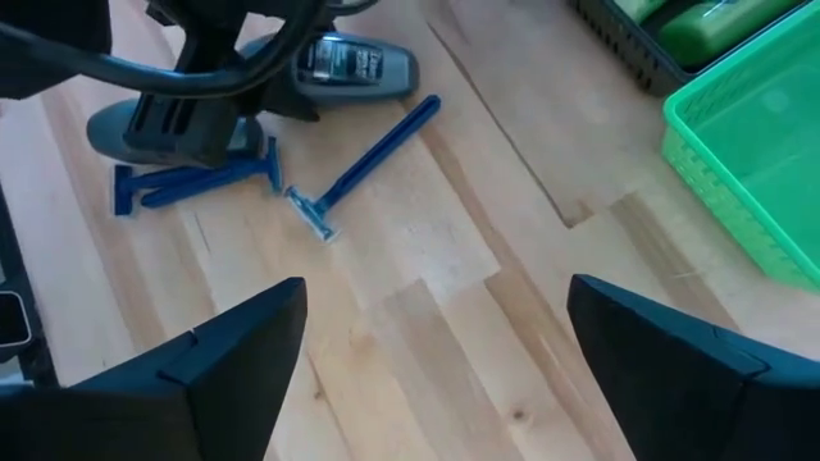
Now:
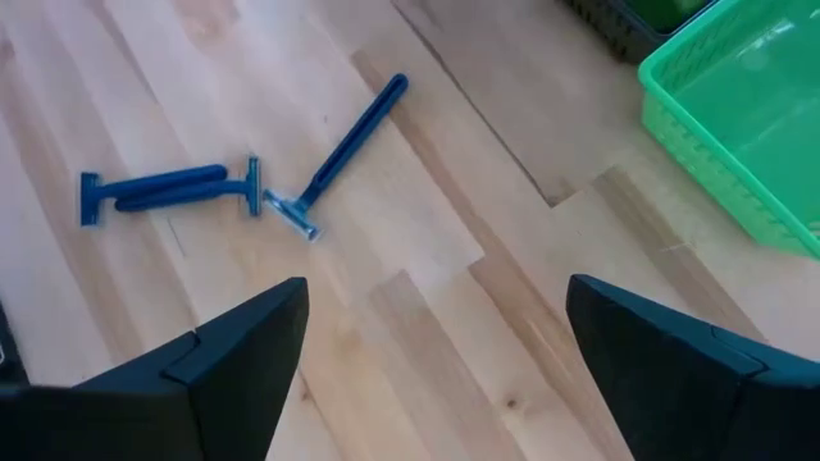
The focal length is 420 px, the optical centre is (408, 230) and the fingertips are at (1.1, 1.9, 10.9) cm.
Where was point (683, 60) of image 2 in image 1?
[706, 98]
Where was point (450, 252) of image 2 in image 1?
[467, 265]
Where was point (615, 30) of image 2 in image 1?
[642, 62]
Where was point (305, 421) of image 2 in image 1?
[317, 421]
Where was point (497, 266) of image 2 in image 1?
[512, 282]
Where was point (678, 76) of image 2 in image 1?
[700, 112]
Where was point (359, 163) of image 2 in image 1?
[383, 172]
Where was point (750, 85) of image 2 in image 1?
[768, 124]
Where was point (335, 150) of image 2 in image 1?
[361, 159]
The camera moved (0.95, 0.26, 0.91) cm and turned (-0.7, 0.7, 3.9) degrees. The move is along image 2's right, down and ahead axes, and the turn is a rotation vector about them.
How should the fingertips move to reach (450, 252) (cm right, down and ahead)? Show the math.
Match in image 1: (467, 265)
Lens distortion: small
Corrected for the turn = (467, 265) rotated by (0.7, -0.7, -3.9) degrees = (464, 256)
Shift in x = 464 - 450 = 14 px
Pixels from centre = 464 - 408 = 56 px
Depth = (focal length * move right - pixels from centre * move ahead) / shift = (420 * 0.95 - 56 * 0.91) / 14 = (399 - 50.96) / 14 = 348.04 / 14 = 24.9 cm
Right of the camera = (x - centre x) * depth / focal length = (450 - 408) * 24.9 / 420 = 2.5 cm
Down from the camera = (y - centre y) * depth / focal length = (252 - 230) * 24.9 / 420 = 1.3 cm
Offset = (right, down, depth) - fingertips = (2.5, 1.3, 24.9) - (1.1, 1.9, 10.9) = (1.4, -0.6, 14.0) cm
Between the fingers? no
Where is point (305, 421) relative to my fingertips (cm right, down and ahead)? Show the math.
Match in image 1: (317, 421)
Lens distortion: small
Corrected for the turn = (317, 421) rotated by (0.7, -0.7, -3.9) degrees = (325, 421)
Shift in x = 325 - 305 = 20 px
Pixels from centre = 325 - 408 = -83 px
Depth = (focal length * move right - pixels from centre * move ahead) / shift = (420 * 0.95 - (-83) * 0.91) / 20 = (399 - (-75.53)) / 20 = 474.53 / 20 = 23.7 cm
Right of the camera: about -5.9 cm
Down from the camera: about 10.9 cm
Offset = (right, down, depth) - fingertips = (-5.9, 10.9, 23.7) - (1.1, 1.9, 10.9) = (-7.0, 9.0, 12.8) cm
Between the fingers? no
